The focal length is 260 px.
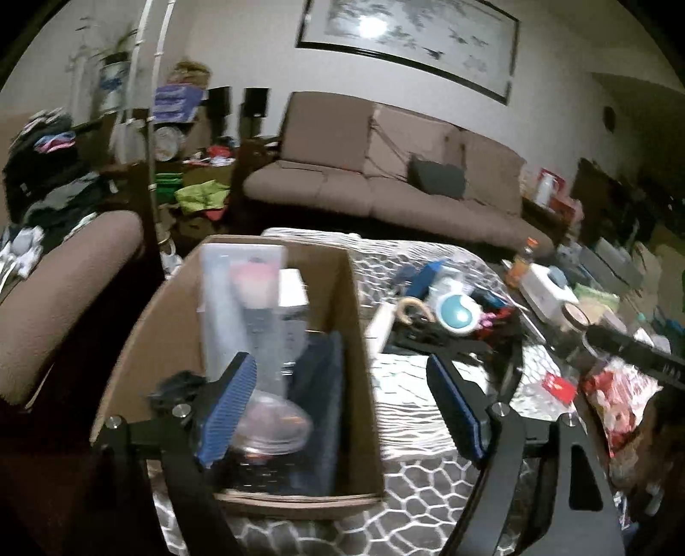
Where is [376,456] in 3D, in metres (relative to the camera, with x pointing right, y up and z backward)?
(0.021, -0.104, -0.137)

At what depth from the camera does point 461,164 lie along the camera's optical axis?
4.994 ft

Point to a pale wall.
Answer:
(256,56)

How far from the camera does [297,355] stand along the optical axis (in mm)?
316

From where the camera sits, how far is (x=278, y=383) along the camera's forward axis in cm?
24.2

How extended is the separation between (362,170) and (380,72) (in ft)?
2.67

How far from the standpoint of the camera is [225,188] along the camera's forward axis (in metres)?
1.25

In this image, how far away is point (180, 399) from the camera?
0.19 metres

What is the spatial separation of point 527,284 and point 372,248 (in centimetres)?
46.4

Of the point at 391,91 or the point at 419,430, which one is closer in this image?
the point at 419,430

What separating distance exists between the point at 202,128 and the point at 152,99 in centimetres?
68.0

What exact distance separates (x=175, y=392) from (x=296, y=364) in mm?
140

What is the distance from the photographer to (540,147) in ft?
5.28

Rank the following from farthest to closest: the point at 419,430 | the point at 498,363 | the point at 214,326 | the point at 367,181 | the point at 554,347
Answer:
the point at 367,181
the point at 554,347
the point at 498,363
the point at 419,430
the point at 214,326

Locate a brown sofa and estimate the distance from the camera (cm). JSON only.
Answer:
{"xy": [385, 170], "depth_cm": 147.6}

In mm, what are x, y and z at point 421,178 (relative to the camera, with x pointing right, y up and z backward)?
(444, 602, -1345)

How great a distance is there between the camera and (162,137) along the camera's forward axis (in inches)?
46.41

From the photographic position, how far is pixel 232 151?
1.36 meters

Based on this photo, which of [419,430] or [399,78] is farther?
[399,78]
